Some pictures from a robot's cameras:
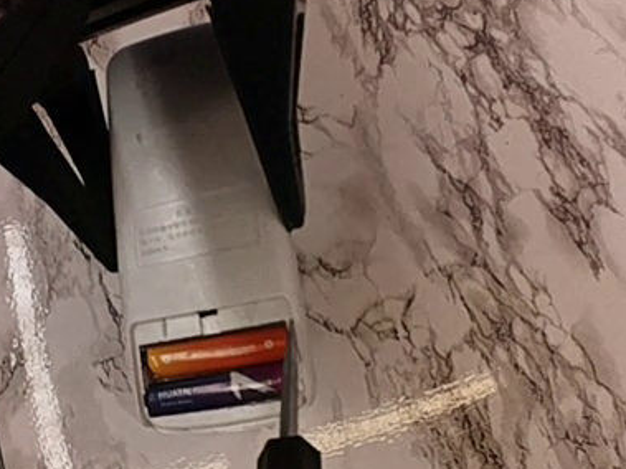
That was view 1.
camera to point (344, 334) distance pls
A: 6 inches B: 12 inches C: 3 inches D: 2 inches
B

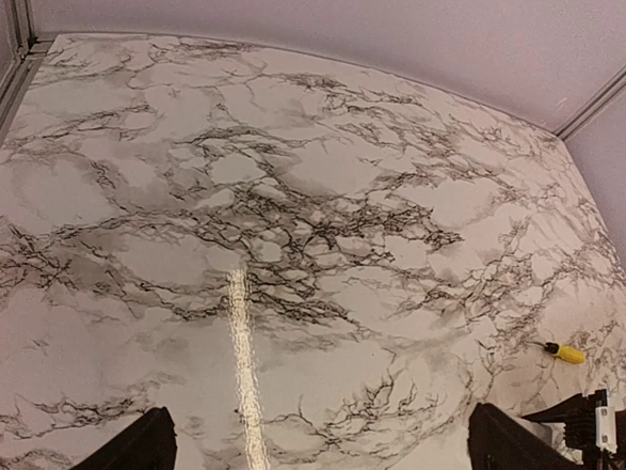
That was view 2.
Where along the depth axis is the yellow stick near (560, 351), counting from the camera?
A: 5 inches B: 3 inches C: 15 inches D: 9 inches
C

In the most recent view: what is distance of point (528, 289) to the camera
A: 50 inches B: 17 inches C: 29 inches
B

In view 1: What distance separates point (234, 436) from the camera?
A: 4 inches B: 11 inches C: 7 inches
B

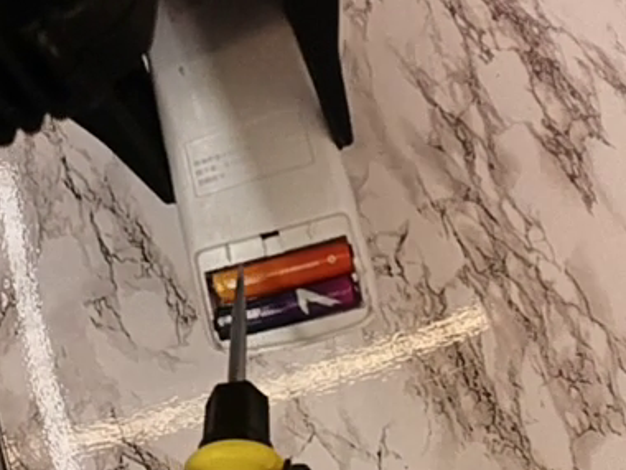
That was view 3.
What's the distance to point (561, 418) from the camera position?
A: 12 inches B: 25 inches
A

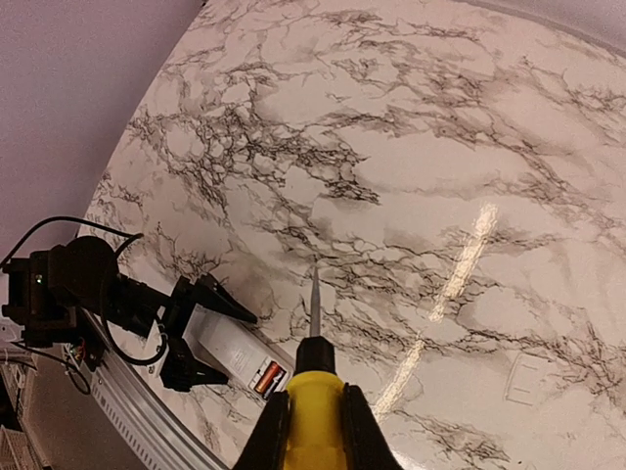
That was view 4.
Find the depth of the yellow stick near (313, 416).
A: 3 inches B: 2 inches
A

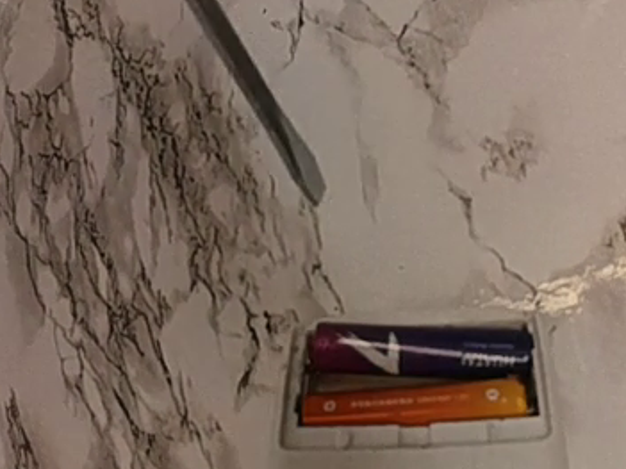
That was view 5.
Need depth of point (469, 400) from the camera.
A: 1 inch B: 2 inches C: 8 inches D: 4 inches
D

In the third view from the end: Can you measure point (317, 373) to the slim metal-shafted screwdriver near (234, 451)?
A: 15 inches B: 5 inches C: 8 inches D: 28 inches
C

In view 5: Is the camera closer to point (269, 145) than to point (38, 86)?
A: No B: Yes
B

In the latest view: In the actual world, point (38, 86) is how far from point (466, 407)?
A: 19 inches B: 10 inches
B

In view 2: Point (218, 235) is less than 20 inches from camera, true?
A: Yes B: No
A

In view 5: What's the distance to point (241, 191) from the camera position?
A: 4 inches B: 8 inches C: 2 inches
B

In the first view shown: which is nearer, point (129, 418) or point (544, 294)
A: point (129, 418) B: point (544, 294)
A

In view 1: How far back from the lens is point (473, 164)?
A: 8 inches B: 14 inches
B

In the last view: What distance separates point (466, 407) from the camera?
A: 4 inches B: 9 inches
A

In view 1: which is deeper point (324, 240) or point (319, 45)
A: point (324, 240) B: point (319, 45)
B

